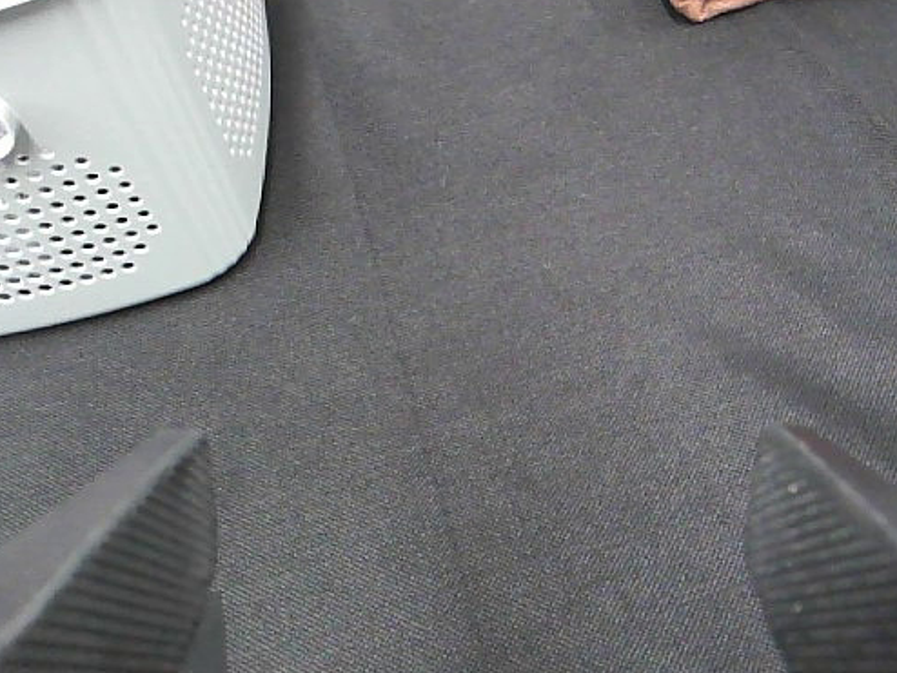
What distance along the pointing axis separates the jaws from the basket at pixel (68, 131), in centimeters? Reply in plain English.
Projected onto the approach axis, the distance from the fingertips to the basket at pixel (68, 131) comes to 25.7 cm.
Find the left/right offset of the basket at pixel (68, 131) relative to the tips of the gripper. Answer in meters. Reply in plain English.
The left-right offset of the basket at pixel (68, 131) with respect to the end effector is 0.161 m left.
